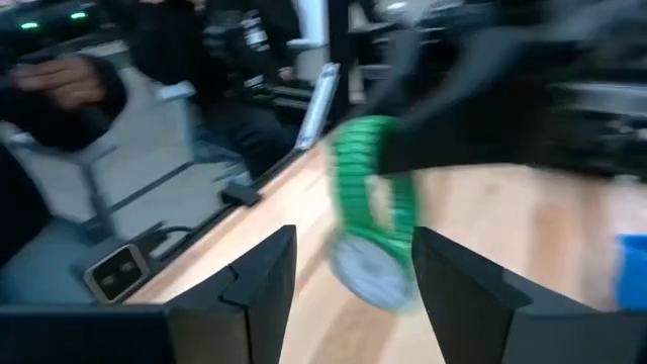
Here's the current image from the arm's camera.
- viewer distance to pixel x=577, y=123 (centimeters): 42.1
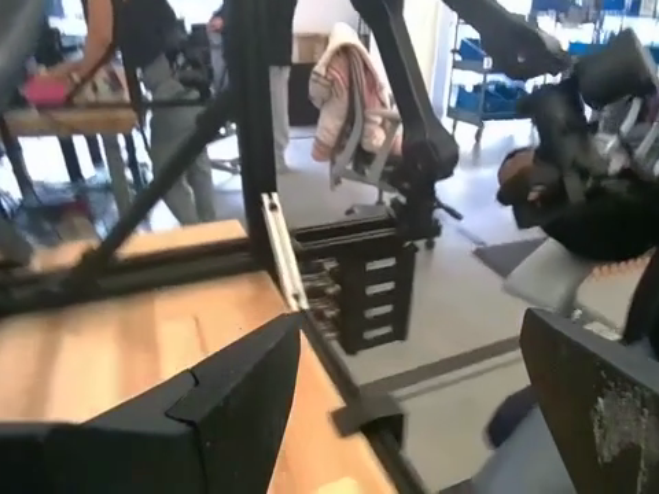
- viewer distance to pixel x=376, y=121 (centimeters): 217.1
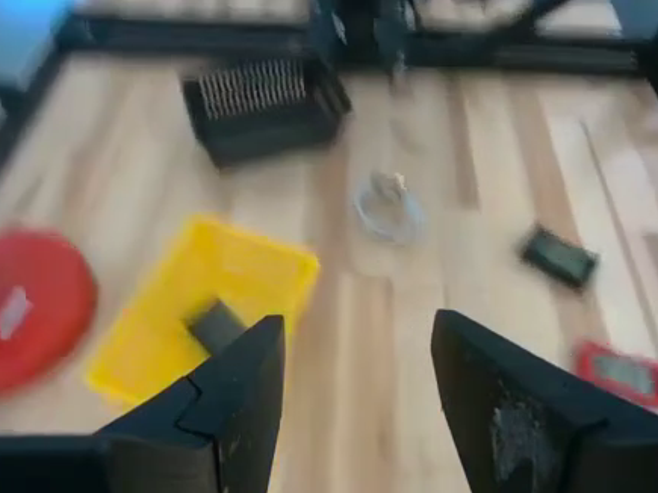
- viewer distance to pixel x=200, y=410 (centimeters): 6.3
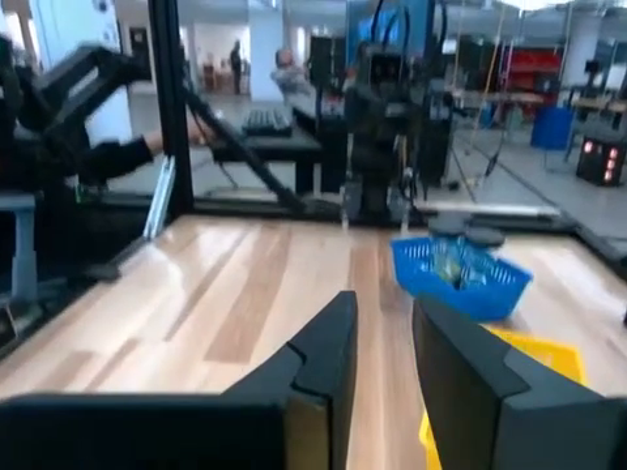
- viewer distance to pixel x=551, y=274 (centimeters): 60.8
